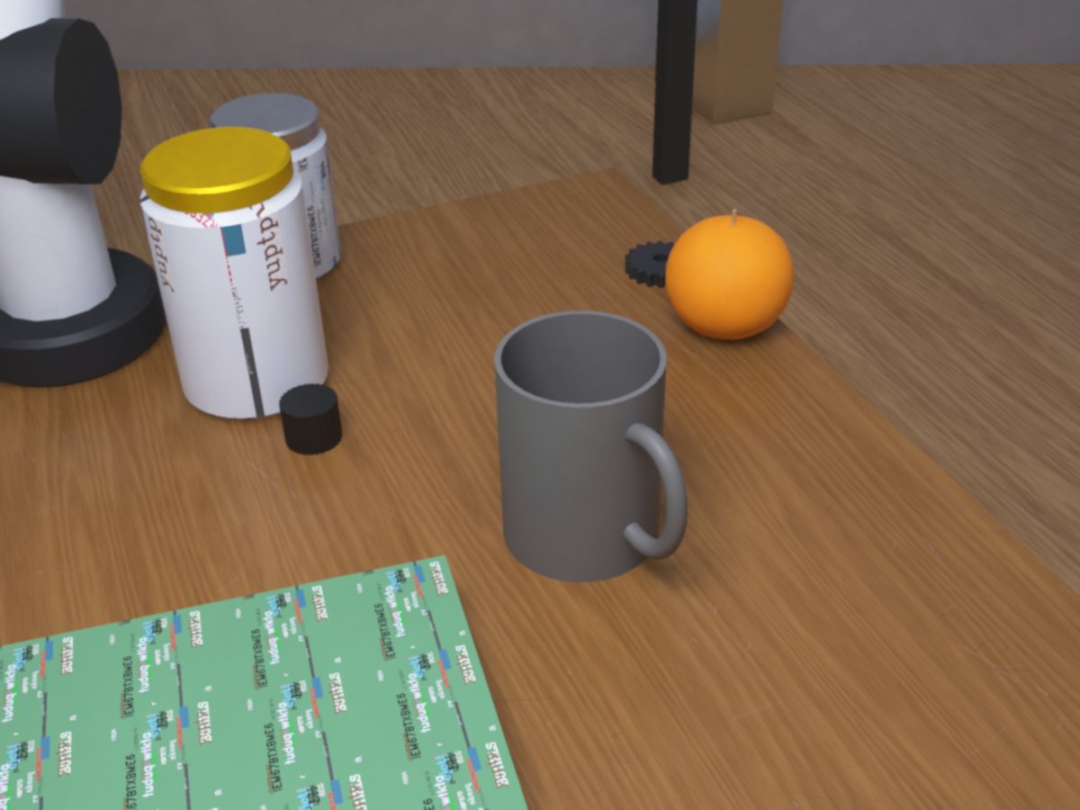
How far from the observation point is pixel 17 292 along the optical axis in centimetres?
78.2

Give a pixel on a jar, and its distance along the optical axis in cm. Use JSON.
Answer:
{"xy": [234, 268], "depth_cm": 69.7}

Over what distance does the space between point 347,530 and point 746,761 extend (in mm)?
245

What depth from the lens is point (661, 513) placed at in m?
0.688

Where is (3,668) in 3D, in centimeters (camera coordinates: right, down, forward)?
(-23.5, 11.5, 56.5)

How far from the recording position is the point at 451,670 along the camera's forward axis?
1.832 ft

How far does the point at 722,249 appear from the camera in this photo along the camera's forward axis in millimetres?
777

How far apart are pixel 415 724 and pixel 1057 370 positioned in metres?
2.041

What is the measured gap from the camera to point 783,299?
2.594 feet

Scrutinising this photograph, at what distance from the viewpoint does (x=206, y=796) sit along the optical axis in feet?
1.667

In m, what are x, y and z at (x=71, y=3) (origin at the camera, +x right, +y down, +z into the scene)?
(-1.254, -1.076, 3.457)

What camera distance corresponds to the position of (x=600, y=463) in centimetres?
60.3

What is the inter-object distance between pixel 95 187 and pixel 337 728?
8.858 feet

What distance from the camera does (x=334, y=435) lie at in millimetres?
737

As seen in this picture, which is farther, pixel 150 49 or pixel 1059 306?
pixel 150 49

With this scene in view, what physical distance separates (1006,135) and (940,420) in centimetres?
121.2

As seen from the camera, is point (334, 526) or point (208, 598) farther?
point (334, 526)

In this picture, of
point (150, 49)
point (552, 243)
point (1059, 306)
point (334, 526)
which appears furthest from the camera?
point (150, 49)
